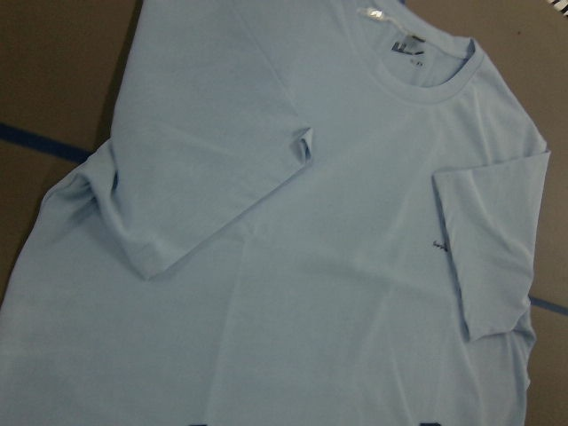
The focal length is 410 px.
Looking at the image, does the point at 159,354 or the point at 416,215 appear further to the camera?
the point at 416,215

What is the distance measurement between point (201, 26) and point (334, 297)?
24.1 centimetres

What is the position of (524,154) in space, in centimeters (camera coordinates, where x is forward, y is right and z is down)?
(49.8, 29.0, -7.3)

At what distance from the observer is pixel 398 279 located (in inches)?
15.31

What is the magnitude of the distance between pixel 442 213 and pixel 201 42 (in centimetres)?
28.1

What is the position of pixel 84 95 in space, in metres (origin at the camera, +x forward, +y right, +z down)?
(0.269, -0.130, -0.078)

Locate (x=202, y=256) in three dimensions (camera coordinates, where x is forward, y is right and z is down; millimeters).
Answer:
(300, -59, 30)

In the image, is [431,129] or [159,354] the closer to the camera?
[159,354]

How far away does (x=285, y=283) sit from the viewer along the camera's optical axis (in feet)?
1.086

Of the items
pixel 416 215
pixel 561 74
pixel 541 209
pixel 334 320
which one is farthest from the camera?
pixel 561 74

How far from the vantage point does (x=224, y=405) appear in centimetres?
30.1

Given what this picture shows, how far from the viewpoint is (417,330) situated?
39.6 cm

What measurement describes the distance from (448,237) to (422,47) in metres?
0.197

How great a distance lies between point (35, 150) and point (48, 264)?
0.071 metres

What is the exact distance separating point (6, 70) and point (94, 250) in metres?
0.121

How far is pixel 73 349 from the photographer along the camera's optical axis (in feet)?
0.842

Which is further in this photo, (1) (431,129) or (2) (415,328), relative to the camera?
(1) (431,129)

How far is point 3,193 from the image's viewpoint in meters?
0.244

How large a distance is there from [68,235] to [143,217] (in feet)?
0.151

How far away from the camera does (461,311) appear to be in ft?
1.408

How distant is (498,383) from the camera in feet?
1.473

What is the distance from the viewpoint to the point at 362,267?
369 millimetres

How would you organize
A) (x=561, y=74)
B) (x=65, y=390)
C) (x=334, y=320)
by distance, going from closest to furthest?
(x=65, y=390)
(x=334, y=320)
(x=561, y=74)
